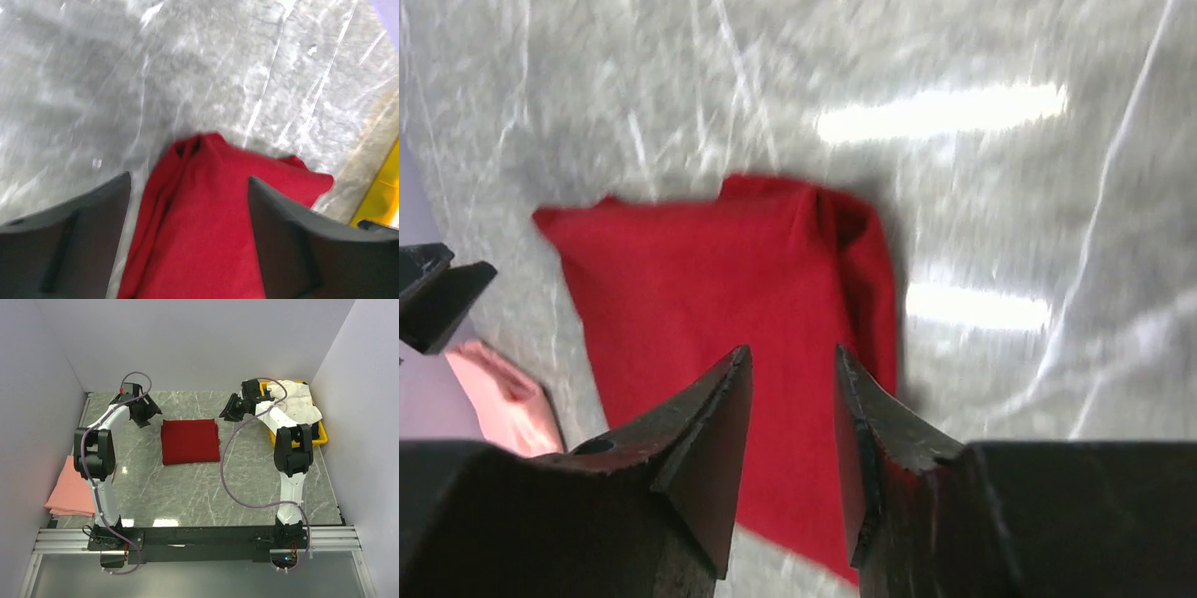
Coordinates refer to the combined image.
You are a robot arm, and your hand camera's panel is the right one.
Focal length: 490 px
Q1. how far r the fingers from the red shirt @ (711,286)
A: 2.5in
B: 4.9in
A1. B: 4.9in

